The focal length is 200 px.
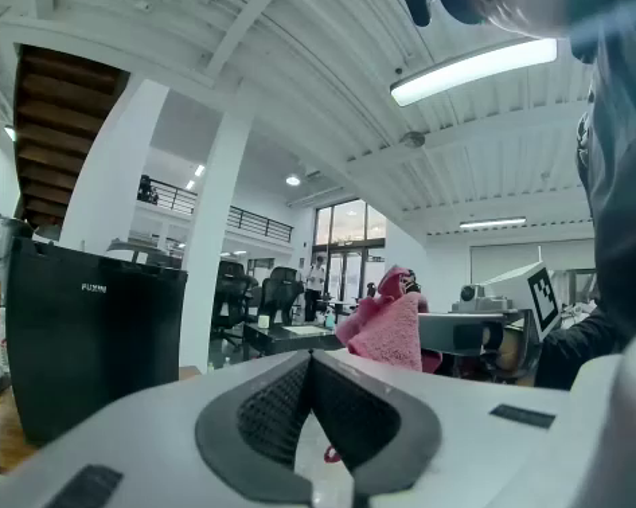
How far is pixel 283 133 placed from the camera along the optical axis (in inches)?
71.94

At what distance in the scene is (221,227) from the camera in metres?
1.342

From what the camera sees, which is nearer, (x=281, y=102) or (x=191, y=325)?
(x=191, y=325)

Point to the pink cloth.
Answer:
(390, 321)

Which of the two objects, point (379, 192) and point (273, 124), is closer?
point (273, 124)

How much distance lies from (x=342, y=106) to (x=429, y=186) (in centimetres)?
196.0

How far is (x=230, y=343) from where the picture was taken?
8.120 feet

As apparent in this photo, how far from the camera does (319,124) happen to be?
1.991 m

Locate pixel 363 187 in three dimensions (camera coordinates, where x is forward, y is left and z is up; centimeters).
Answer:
(283.4, -66.7, 96.3)

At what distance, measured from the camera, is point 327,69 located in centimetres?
132.4

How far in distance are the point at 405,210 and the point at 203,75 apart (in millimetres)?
3873

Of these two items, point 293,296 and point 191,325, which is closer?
point 191,325

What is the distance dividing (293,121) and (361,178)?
1.282 m

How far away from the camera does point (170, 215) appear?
537.9cm

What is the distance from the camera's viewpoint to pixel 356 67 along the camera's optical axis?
1282 millimetres

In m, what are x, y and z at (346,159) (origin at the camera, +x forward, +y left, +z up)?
(2.532, -0.381, 1.254)

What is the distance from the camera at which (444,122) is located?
1.684 m

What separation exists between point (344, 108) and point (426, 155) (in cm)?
101.5
